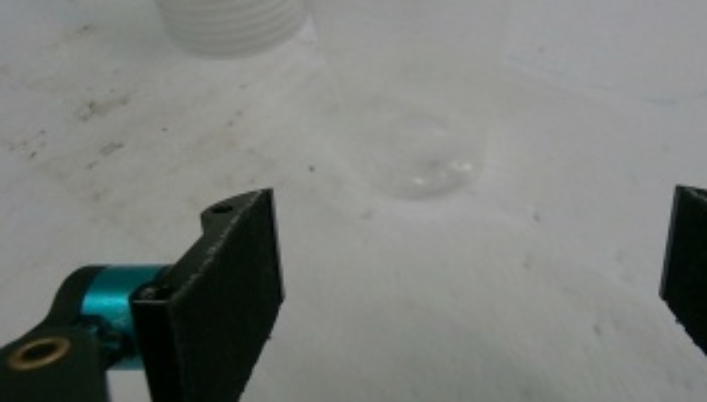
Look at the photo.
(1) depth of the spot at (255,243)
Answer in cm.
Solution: Approximately 9 cm.
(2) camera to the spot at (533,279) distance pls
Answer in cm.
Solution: 15 cm.
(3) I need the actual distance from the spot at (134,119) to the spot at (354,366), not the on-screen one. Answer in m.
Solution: Roughly 0.15 m.
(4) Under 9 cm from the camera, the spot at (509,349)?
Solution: No
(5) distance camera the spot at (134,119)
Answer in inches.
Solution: Roughly 9 in.
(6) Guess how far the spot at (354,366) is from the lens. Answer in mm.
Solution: Depth: 143 mm.
